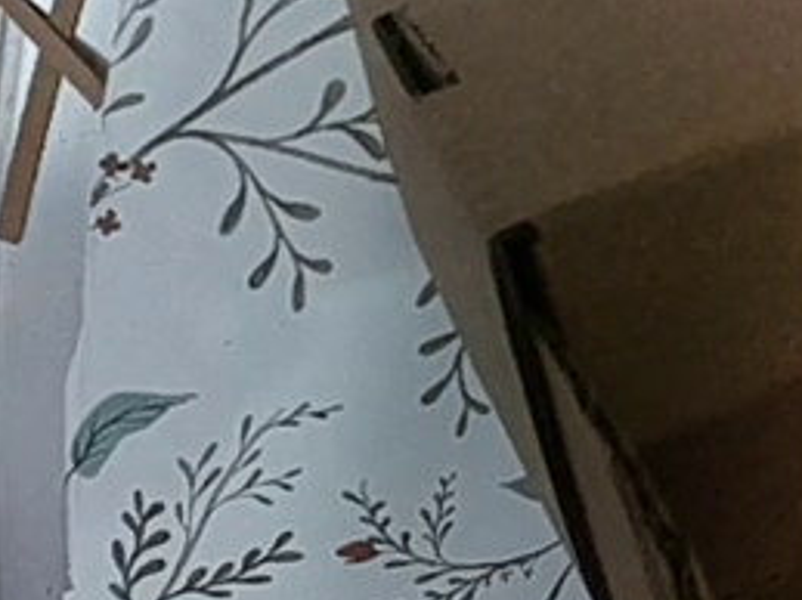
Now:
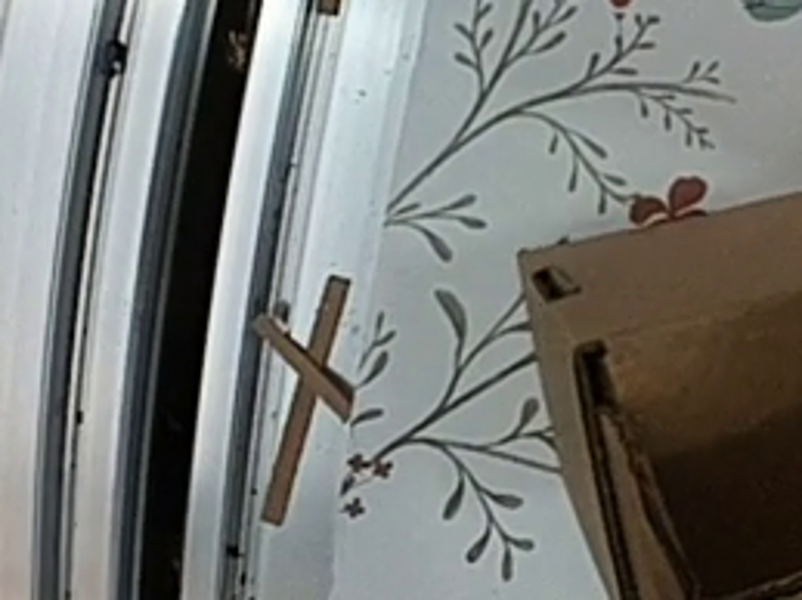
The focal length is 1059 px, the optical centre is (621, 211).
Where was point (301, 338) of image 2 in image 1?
[43, 1]
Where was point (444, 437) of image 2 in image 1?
[222, 130]
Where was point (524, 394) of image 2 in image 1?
[328, 75]
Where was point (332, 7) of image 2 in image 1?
out of view
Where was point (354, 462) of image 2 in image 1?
[108, 163]
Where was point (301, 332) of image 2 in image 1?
out of view
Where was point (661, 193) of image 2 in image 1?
out of view
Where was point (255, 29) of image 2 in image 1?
out of view
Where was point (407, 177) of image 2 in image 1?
out of view
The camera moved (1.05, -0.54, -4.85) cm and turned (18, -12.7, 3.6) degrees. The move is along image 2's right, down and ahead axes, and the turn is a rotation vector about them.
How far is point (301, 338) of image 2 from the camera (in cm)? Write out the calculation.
Same point in image 1: (43, 1)
Lens distortion: too large to triangulate
Estimated depth ≈ 22.4 cm
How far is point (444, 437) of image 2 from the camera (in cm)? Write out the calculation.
Same point in image 1: (222, 130)
Lens distortion: too large to triangulate
Estimated depth ≈ 21.2 cm
